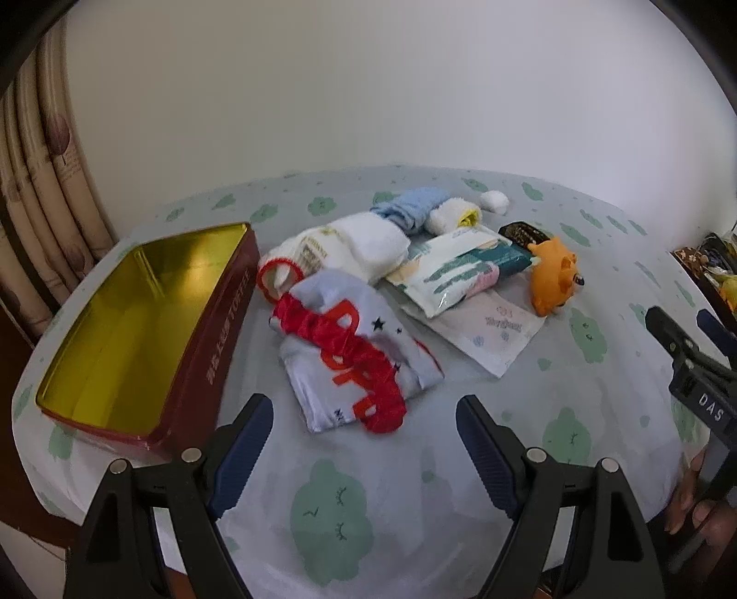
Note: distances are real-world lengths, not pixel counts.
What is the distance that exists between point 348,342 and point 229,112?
0.542 meters

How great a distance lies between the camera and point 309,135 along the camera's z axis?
45.7 centimetres

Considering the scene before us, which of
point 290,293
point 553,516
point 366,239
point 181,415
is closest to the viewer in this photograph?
point 553,516

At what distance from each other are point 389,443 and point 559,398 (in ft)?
0.418

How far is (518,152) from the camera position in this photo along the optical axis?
45.3 cm

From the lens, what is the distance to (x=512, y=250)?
23.2 cm

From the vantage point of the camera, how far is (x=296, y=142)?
0.466 meters

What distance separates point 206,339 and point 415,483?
15.7 centimetres

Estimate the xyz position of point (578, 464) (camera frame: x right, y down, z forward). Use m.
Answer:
(0.141, 0.096, 0.127)

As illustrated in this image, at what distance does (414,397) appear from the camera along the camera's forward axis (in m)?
0.176

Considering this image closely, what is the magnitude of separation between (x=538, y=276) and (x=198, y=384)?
27.7 centimetres

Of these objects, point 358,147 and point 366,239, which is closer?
point 366,239

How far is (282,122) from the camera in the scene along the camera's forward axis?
434 mm

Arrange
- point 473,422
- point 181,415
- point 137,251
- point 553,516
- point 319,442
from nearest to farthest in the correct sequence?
point 553,516 < point 473,422 < point 181,415 < point 319,442 < point 137,251

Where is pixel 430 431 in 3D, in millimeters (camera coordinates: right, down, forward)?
(40, 69, 159)

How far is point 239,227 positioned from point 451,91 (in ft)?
1.477

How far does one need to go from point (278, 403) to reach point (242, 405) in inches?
1.07

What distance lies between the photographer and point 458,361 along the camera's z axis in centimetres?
19.4

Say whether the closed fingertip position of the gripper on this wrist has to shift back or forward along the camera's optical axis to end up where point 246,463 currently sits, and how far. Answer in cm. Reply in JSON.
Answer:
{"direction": "back", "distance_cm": 5.2}

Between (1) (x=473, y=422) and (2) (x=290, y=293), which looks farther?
(2) (x=290, y=293)

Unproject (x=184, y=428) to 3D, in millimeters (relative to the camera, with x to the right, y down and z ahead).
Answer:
(-102, 63, 129)

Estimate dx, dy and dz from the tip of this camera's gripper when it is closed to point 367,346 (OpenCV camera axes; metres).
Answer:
(0.002, -0.017, 0.042)

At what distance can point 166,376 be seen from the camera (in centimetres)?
19.9

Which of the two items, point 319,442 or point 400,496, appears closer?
point 400,496

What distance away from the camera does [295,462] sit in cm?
14.9

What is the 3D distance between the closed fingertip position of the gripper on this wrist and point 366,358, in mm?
32

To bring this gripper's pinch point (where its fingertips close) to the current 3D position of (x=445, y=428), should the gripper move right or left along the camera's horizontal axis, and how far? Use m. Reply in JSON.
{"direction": "right", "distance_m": 0.050}
